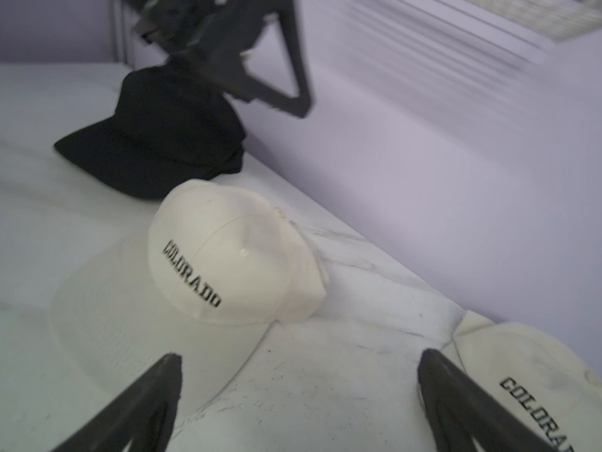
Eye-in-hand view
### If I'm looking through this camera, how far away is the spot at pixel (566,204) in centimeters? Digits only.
32.5

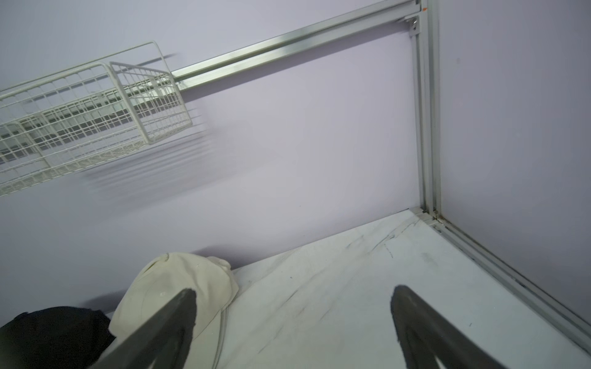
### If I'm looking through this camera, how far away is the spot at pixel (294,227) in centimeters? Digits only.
50.4

